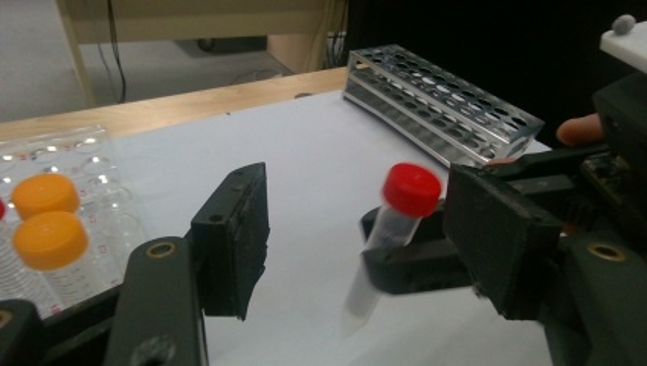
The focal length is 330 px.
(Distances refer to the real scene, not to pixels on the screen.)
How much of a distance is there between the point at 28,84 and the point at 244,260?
6.783ft

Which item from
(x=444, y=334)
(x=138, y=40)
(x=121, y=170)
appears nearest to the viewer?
(x=444, y=334)

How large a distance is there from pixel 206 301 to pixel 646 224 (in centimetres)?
15.2

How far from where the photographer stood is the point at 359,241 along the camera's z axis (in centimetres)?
30.4

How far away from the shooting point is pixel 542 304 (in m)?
0.071

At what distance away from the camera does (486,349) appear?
24.7 cm

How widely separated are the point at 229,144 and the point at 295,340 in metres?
0.230

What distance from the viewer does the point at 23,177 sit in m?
0.202

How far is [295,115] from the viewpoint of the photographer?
0.448 meters

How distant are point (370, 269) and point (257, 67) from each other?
2159 mm

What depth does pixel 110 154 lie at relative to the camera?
230mm

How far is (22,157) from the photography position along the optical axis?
213 mm

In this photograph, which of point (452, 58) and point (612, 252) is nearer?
point (612, 252)

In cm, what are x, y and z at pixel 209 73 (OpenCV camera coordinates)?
(-66.2, -63.9, 193.1)

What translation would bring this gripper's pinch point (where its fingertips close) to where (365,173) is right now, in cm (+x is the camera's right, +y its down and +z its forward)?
(3.9, -1.4, 26.9)

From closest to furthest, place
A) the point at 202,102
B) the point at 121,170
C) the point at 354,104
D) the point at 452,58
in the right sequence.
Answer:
the point at 121,170, the point at 202,102, the point at 354,104, the point at 452,58

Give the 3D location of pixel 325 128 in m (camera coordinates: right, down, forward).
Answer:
(0.003, -0.071, 0.435)

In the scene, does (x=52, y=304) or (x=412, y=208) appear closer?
(x=412, y=208)

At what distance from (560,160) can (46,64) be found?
2.270 meters

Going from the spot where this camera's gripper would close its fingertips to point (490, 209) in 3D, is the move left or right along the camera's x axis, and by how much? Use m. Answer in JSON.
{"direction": "right", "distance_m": 0.030}

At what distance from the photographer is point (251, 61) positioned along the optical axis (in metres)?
2.150

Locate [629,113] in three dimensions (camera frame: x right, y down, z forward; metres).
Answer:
(0.112, -0.025, 0.120)

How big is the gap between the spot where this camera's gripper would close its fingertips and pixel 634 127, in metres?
0.106

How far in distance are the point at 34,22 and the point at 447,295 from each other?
9.237ft

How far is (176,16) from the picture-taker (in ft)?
4.377

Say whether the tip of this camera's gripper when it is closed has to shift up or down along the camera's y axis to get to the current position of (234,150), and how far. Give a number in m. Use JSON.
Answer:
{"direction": "up", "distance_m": 0.039}

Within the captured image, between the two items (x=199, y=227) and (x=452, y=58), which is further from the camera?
(x=452, y=58)
